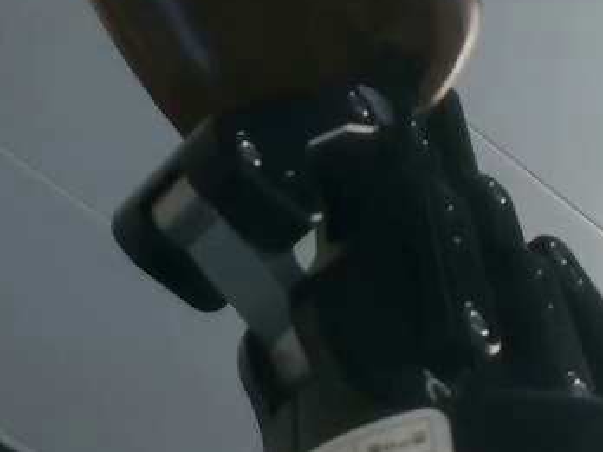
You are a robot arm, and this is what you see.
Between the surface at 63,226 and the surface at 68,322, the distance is 15 centimetres.
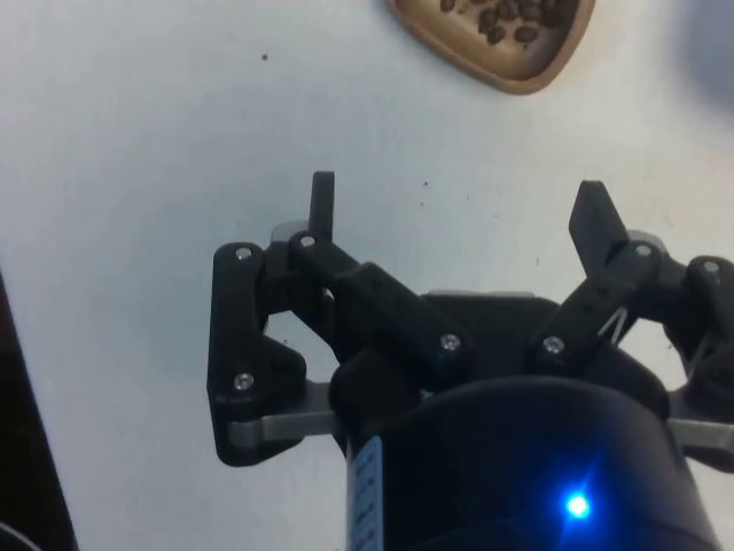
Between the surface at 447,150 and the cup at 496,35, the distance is 7 centimetres.
